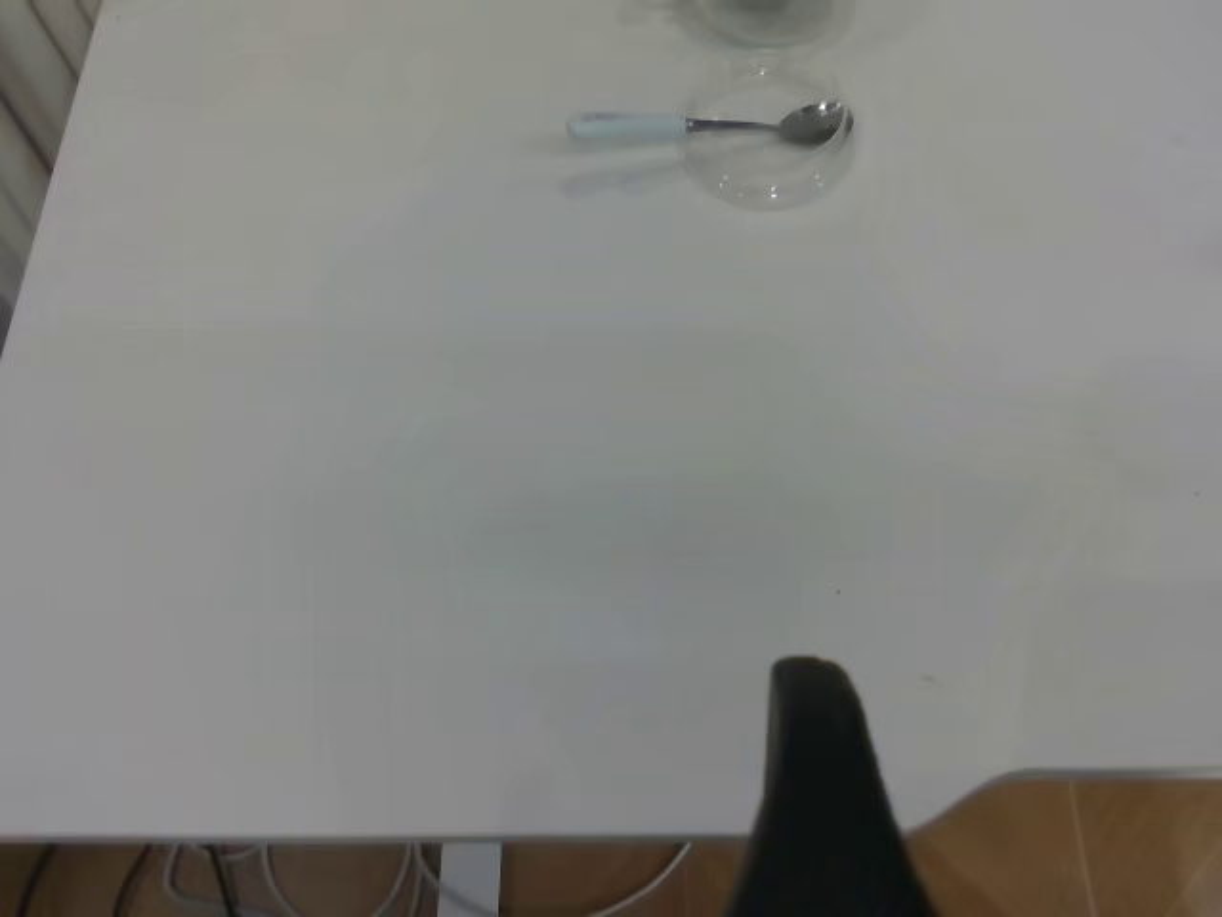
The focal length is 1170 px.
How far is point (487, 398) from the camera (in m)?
0.526
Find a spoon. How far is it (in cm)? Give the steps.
Pixel: (812, 125)
Opposite edges: (572, 136), (852, 121)
Size in the image = sqrt((852 - 572)^2 + (136 - 121)^2) = 280 px
Physical size: about 14.0 cm
Depth = focal length * physical size / size in the image = 1170 * 14.0 / 280 = 58.5 cm
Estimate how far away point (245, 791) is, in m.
0.452
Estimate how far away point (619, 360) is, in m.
0.534
